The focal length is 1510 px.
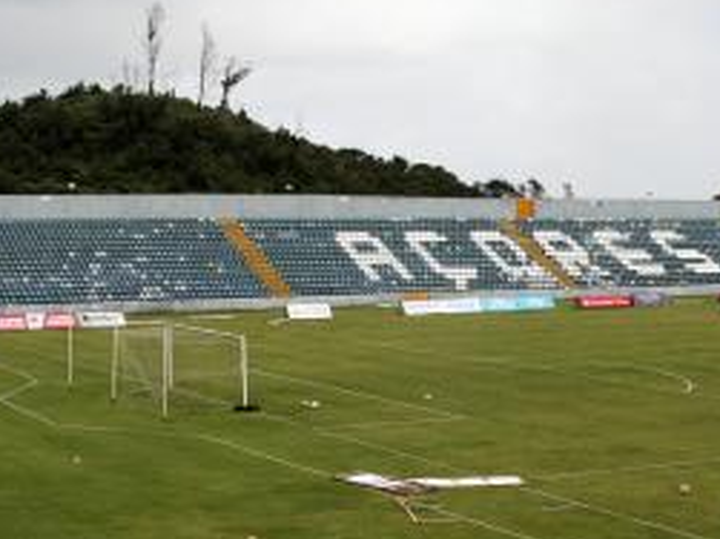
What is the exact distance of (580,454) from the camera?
107ft

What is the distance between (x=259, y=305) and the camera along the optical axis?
3121 inches

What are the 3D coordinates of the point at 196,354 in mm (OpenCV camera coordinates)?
(-5273, 2739, 48806)

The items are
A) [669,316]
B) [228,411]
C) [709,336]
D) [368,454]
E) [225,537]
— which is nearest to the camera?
[225,537]

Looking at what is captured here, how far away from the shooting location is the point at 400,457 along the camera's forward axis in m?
32.6

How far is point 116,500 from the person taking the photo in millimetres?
27917

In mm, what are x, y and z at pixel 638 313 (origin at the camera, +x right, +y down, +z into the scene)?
(13955, 2245, 75865)

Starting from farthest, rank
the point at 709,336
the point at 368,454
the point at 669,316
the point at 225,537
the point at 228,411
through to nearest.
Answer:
1. the point at 669,316
2. the point at 709,336
3. the point at 228,411
4. the point at 368,454
5. the point at 225,537

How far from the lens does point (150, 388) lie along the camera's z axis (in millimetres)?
43503

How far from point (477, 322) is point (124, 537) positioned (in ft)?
153

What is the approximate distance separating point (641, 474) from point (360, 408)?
442 inches

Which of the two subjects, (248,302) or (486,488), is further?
(248,302)

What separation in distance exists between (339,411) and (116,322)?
2790 cm

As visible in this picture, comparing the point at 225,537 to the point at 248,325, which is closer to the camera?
the point at 225,537

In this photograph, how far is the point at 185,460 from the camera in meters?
32.2

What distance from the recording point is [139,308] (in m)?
76.4

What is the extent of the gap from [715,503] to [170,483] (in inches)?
412

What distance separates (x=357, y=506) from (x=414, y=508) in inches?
42.7

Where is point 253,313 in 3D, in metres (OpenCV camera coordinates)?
(-5.28, 2.23, 75.43)

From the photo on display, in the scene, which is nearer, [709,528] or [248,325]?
[709,528]

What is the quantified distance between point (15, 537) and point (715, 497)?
12.8 meters

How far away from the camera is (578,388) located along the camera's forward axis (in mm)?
44230

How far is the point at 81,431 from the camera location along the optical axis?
36.1m
